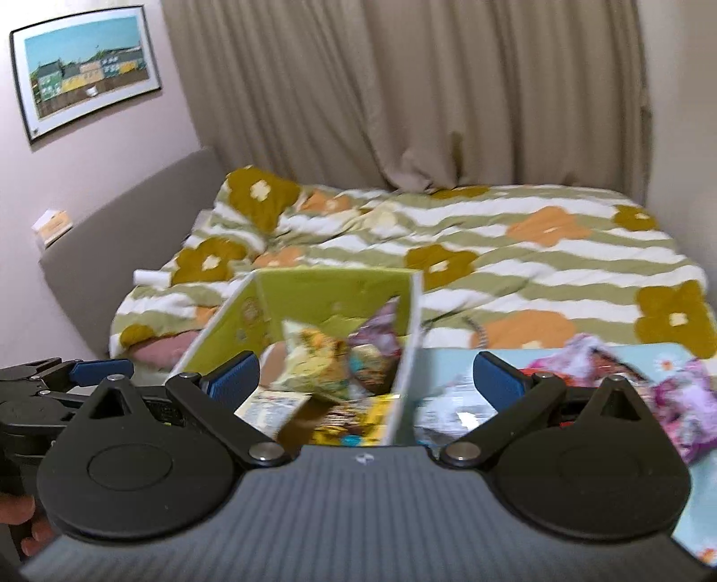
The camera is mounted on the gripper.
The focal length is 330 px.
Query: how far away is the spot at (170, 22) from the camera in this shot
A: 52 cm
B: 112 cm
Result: B: 112 cm
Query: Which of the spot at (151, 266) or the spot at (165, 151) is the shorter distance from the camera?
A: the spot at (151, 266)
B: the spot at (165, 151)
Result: A: the spot at (151, 266)
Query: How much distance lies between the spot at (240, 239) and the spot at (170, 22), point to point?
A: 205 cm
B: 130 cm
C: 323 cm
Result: B: 130 cm
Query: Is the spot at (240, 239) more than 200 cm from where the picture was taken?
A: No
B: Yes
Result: A: No
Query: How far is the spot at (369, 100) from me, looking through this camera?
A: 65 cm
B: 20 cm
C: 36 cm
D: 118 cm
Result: D: 118 cm
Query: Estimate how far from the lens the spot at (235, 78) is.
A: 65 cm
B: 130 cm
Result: B: 130 cm
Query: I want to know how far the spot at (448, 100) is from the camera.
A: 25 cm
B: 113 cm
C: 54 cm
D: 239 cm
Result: B: 113 cm
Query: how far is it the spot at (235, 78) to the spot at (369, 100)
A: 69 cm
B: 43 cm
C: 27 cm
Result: A: 69 cm
